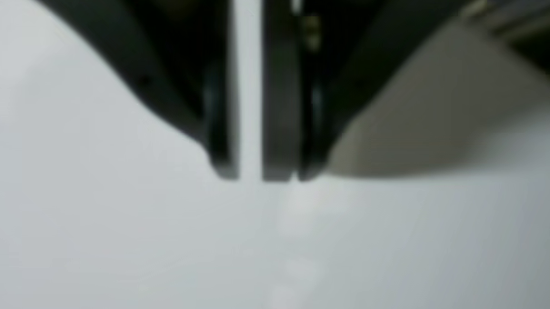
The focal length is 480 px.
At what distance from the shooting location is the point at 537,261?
16.7cm

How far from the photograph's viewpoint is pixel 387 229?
0.511 feet

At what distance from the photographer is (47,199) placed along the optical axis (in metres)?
0.134

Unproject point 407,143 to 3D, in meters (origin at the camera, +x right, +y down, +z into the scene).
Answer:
(0.042, -0.004, 0.158)

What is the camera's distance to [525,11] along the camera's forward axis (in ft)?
0.985

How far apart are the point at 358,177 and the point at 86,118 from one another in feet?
0.273

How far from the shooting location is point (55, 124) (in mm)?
134

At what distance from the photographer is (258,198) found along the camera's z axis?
146mm

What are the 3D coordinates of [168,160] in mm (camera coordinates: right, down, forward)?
(-31, 2, 141)

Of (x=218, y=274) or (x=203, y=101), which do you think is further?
(x=218, y=274)

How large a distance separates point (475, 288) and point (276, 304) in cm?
6.4

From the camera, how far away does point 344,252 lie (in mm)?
152

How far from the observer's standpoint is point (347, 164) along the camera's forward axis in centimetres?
15.3

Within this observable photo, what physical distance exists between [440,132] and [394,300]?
0.055 metres

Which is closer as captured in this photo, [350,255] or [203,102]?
[203,102]

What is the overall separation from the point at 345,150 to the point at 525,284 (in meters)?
0.073

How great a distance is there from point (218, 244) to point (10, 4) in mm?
90

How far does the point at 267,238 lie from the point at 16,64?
3.42 inches

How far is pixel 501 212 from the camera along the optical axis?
6.47 inches

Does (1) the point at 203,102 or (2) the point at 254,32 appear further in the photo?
(2) the point at 254,32

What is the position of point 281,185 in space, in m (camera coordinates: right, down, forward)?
(0.002, 0.009, 0.148)
